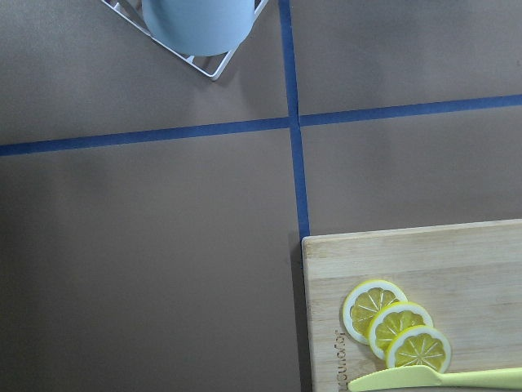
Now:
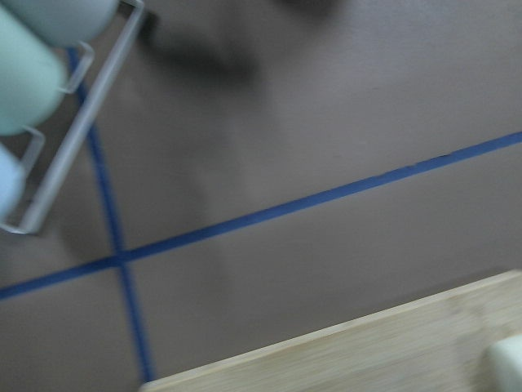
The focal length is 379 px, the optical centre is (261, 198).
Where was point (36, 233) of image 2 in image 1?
[220, 82]
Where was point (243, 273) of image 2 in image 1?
[405, 157]
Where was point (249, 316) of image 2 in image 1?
[404, 198]
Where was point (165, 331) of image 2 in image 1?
[324, 196]
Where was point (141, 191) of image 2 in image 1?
[323, 60]
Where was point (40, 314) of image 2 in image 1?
[212, 158]
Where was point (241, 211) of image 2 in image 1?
[415, 99]
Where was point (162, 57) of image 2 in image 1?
out of view
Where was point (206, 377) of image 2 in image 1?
[362, 240]
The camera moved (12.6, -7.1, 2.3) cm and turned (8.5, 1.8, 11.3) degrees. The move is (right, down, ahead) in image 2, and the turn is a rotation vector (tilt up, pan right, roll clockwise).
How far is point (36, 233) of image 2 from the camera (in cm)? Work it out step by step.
Match in image 1: (220, 82)
Lens distortion: small
Corrected for the turn = (220, 82) rotated by (-8.5, -1.8, -11.3) degrees = (193, 152)
Shift in x = 193 − 36 = 157 px
Pixels from centre = 193 − 261 = -68 px
Depth = (focal length × move right − pixels from centre × move ahead) / shift = (379 × 12.6 − (-68) × 2.3) / 157 = (4775.4 − (-156.4)) / 157 = 4931.8 / 157 = 31.4 cm
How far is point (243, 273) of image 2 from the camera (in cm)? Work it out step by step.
Match in image 1: (405, 157)
Lens distortion: small
Corrected for the turn = (405, 157) rotated by (-8.5, -1.8, -11.3) degrees = (385, 188)
Shift in x = 385 − 243 = 142 px
Pixels from centre = 385 − 261 = 124 px
Depth = (focal length × move right − pixels from centre × move ahead) / shift = (379 × 12.6 − 124 × 2.3) / 142 = (4775.4 − 285.2) / 142 = 4490.2 / 142 = 31.6 cm
